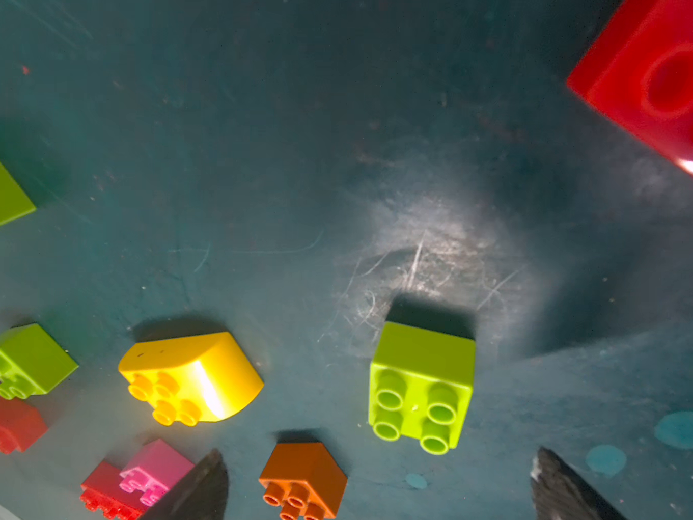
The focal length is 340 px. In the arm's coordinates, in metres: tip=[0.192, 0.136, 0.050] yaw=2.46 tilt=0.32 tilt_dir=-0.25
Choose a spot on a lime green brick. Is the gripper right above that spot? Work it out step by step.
Lime green brick: pixel (422, 365)
Going straight down, the gripper lands at: (389, 414)
Gap right in the image ≈ 0.008 m
Gap up in the image ≈ 0.017 m
Image right, in the arm's axes = (cos(yaw), sin(yaw)) = (cos(2.46), sin(2.46)) = (-0.777, 0.630)
Image up, in the arm's axes = (-sin(yaw), cos(yaw)) = (-0.630, -0.777)
Move = gap right × image right + gap up × image up = 0.008 × (-0.777, 0.630) + 0.017 × (-0.630, -0.777) = (-0.017, -0.008) m
Goal = tip + move = (0.192, 0.136) + (-0.017, -0.008) = (0.175, 0.128) m
Distance to move = √((-0.017)² + (-0.008)²) = 0.019 m
Lined up (within 0.02 m)? 0.019 < 0.02, so yes
